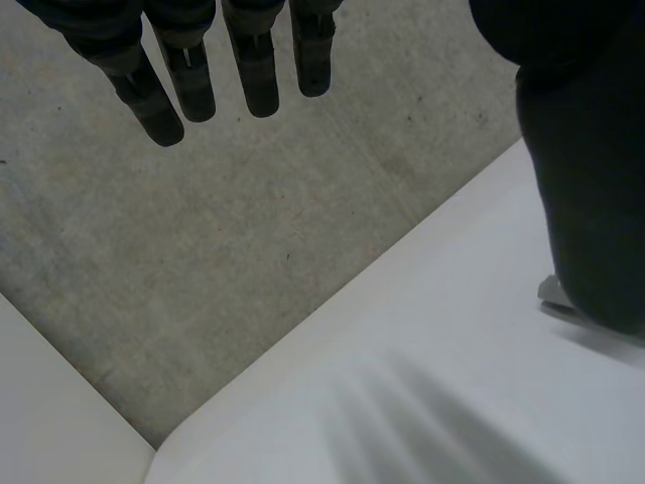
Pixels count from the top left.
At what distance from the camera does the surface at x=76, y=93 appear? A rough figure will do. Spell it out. fifty-seven centimetres
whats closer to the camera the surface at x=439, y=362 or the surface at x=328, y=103 the surface at x=439, y=362
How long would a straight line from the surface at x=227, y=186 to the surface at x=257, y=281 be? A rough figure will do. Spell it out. sixteen centimetres
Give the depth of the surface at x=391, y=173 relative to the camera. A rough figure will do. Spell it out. sixty-seven centimetres
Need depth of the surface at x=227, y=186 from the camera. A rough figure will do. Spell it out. sixty-two centimetres
